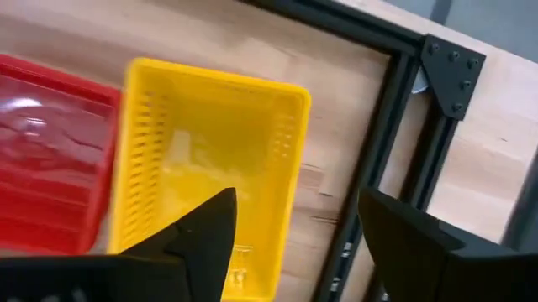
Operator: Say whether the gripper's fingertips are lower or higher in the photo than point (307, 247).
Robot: Higher
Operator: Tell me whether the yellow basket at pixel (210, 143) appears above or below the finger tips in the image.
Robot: Above
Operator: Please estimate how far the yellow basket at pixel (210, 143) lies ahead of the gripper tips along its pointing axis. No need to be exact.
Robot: 13 cm
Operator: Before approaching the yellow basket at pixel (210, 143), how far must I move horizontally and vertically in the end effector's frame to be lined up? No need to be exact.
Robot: 7 cm left, 2 cm down
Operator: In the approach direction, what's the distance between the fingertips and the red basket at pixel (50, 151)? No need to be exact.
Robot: 12 cm
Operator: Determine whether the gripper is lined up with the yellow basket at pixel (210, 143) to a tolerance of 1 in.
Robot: No
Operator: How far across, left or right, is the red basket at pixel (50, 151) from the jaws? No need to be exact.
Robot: 20 cm left
